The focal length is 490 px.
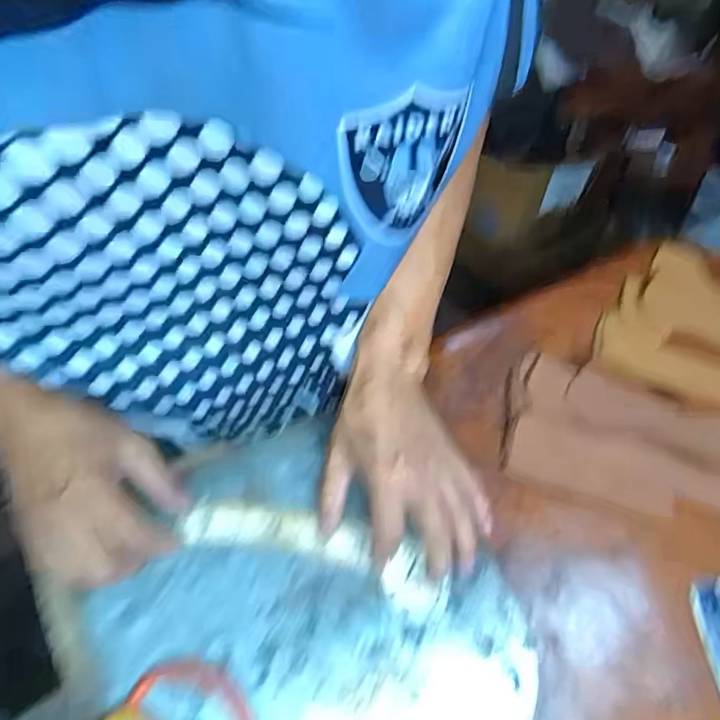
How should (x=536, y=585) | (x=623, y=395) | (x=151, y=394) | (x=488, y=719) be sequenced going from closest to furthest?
(x=151, y=394)
(x=488, y=719)
(x=536, y=585)
(x=623, y=395)

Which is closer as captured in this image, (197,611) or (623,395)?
(197,611)

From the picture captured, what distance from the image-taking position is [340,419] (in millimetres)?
353

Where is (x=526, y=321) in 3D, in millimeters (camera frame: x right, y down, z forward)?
(163, -36, 473)

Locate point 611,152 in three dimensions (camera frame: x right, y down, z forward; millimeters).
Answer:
(708, -580, 1390)

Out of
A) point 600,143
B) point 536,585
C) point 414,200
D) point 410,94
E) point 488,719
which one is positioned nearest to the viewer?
point 410,94

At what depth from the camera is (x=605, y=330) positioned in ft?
1.510

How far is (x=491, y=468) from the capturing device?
398mm

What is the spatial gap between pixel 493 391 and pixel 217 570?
270mm

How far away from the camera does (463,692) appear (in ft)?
1.029

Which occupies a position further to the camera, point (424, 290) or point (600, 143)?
point (600, 143)

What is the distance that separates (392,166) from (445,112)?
0.099ft

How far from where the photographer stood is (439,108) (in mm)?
212

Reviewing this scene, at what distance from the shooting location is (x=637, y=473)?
1.263ft

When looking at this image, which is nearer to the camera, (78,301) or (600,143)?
(78,301)

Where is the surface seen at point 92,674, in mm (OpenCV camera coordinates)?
(-175, 207, 312)

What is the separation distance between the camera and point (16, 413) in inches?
12.08

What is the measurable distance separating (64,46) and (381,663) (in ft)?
1.186

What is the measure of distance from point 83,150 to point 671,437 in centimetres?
43.8

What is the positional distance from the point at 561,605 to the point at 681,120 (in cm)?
141.8

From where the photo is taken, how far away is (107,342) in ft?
0.819

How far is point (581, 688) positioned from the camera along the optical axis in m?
0.315

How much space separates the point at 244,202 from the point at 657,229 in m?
1.361
